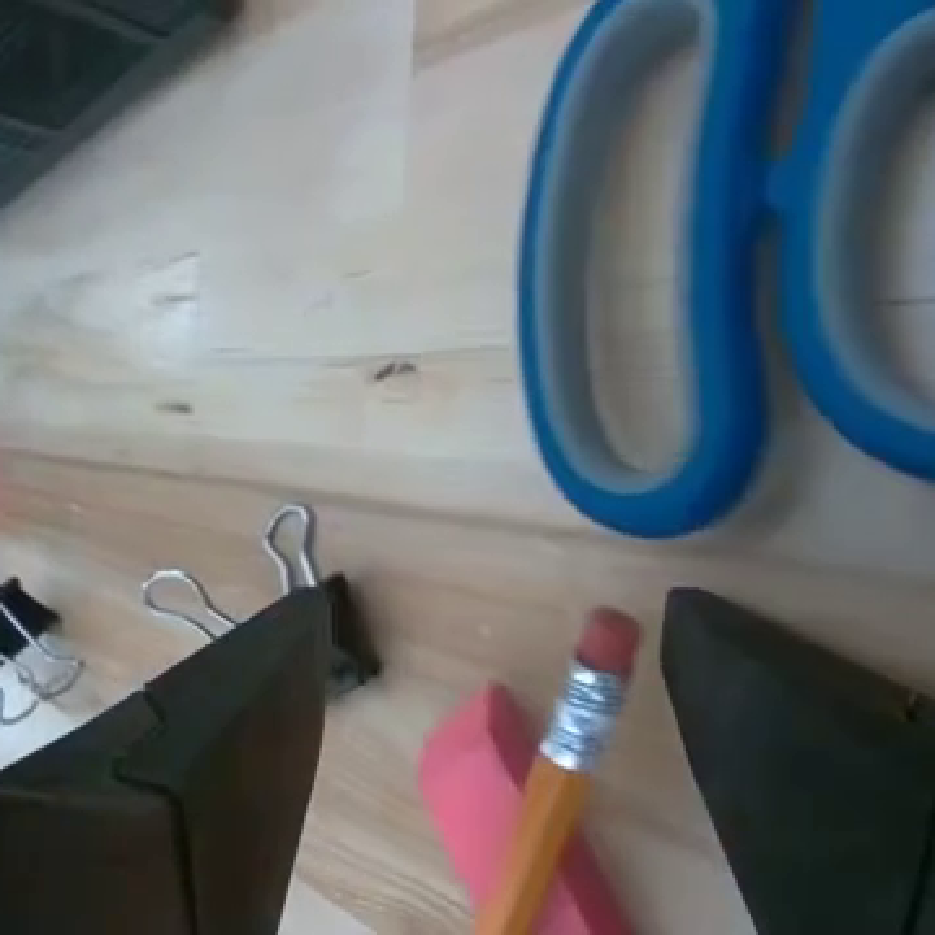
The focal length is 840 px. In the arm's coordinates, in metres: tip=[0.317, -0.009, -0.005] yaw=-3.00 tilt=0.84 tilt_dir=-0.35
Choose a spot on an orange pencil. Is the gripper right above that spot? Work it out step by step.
Orange pencil: at (601, 673)
Where the gripper would land: (578, 600)
Error right in the image ≈ 0.013 m
Error up in the image ≈ -0.005 m
Image right, in the arm's axes = (cos(yaw), sin(yaw)) = (cos(-3.00), sin(-3.00)) = (-0.990, -0.141)
Image up, in the arm's axes = (-sin(yaw), cos(yaw)) = (0.141, -0.990)
Move = error right × image right + error up × image up = 0.013 × (-0.990, -0.141) + (-0.005) × (0.141, -0.990) = (-0.014, 0.003) m
Goal = tip + move = (0.317, -0.009) + (-0.014, 0.003) = (0.303, -0.006) m
Distance to move = √((-0.014)² + 0.003²) = 0.014 m
Lined up (within 0.02 m)? 0.014 < 0.02, so yes
